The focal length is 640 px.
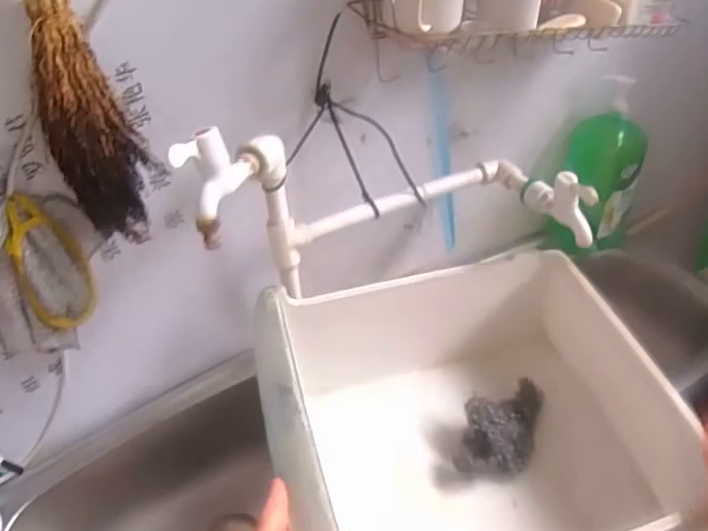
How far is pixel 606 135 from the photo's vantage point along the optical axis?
0.879 meters

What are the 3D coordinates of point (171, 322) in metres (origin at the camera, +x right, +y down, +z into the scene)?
(-0.216, 0.061, 0.736)

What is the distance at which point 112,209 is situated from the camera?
0.540 meters

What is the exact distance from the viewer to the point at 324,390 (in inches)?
29.07

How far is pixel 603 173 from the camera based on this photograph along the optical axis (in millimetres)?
900

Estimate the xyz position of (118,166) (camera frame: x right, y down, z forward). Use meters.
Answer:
(-0.206, -0.094, 0.534)

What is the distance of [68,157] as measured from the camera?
0.520m

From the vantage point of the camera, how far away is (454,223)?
2.899ft

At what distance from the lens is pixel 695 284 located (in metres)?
0.886

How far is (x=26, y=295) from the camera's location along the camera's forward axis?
0.568 m

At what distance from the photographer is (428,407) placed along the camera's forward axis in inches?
27.49

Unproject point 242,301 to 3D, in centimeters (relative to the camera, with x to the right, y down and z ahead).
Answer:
(-13.0, 4.0, 74.1)
